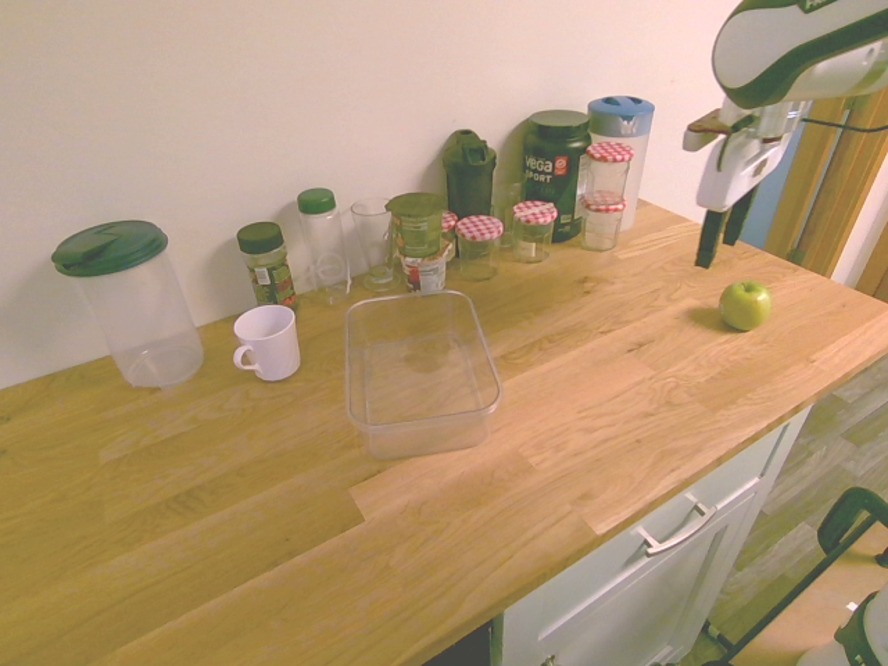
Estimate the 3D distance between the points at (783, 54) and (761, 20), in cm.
3.8
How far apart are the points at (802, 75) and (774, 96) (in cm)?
2.6
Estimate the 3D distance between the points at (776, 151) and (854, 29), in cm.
30.5
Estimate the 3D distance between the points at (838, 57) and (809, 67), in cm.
3.3
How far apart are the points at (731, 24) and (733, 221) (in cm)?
31.9
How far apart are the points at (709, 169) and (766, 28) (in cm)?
16.9
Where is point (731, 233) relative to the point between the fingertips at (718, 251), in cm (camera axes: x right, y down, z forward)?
2.7, -2.7, 1.6
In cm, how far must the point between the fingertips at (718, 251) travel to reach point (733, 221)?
5.0
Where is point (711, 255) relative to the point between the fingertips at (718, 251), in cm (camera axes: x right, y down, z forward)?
-3.0, 1.2, -4.2
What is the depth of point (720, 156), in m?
0.591
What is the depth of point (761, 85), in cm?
48.4
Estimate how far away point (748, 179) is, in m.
0.638
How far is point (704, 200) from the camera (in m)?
0.626
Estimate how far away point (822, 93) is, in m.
0.506
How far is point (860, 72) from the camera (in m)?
0.486
